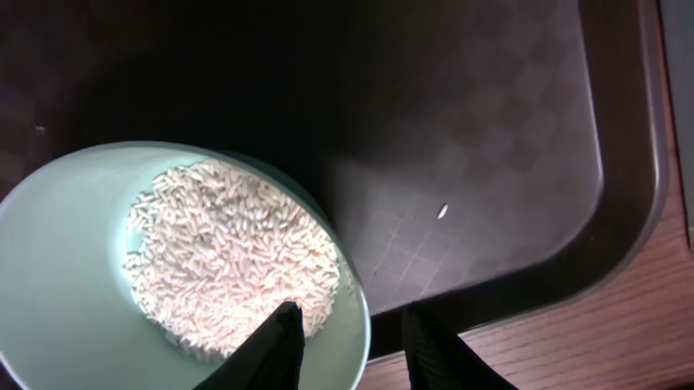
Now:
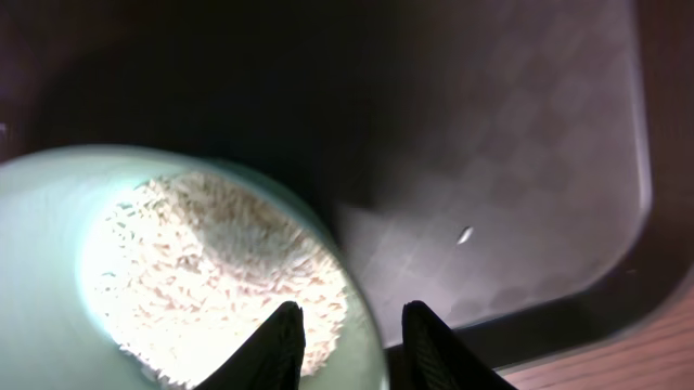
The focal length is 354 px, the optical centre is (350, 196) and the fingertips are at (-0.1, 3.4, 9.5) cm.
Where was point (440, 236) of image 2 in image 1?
[421, 212]
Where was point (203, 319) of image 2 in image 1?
[217, 287]
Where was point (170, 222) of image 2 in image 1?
[186, 205]
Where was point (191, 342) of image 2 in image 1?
[207, 309]
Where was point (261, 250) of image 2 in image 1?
[265, 227]
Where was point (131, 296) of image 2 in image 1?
[155, 271]
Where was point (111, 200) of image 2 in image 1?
[134, 189]
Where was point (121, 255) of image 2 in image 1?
[145, 235]
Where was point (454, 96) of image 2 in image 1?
[427, 89]
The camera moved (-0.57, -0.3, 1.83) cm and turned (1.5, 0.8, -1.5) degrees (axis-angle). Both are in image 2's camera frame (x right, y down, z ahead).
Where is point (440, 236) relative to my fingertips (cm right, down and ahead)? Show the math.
In image 1: (421, 212)
Lens distortion: small
Corrected for the turn = (421, 212) rotated by (-1.5, -0.8, 1.5) degrees = (415, 223)
Parallax in x = 415 - 440 = -25 px
Pixels from centre = 415 - 350 = 65 px
Depth = (focal length * move right - pixels from centre * move ahead) / parallax = (354 * (-0.57) - 65 * 1.83) / (-25) = (-201.78 - 118.95) / (-25) = -320.73 / (-25) = 12.8 cm
Right of the camera = (x - centre x) * depth / focal length = (440 - 350) * 12.8 / 354 = 3.3 cm
Down from the camera = (y - centre y) * depth / focal length = (236 - 196) * 12.8 / 354 = 1.4 cm
Offset = (right, down, depth) - fingertips = (3.3, 1.4, 12.8) - (-0.1, 3.4, 9.5) = (3.4, -2.0, 3.3) cm
Between the fingers? no
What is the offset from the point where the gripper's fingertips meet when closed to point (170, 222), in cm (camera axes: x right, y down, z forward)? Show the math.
In image 1: (186, 205)
Lens distortion: small
Corrected for the turn = (186, 205) rotated by (-1.5, -0.8, 1.5) degrees = (180, 210)
Parallax in y = 210 - 222 = -12 px
Pixels from centre = 210 - 196 = 14 px
Depth = (focal length * move down - pixels from centre * move ahead) / parallax = (354 * (-0.3) - 14 * 1.83) / (-12) = (-106.2 - 25.62) / (-12) = -131.82 / (-12) = 11.0 cm
Right of the camera = (x - centre x) * depth / focal length = (170 - 350) * 11.0 / 354 = -5.6 cm
Down from the camera = (y - centre y) * depth / focal length = (222 - 196) * 11.0 / 354 = 0.8 cm
Offset = (right, down, depth) - fingertips = (-5.6, 0.8, 11.0) - (-0.1, 3.4, 9.5) = (-5.5, -2.6, 1.5) cm
Between the fingers? no
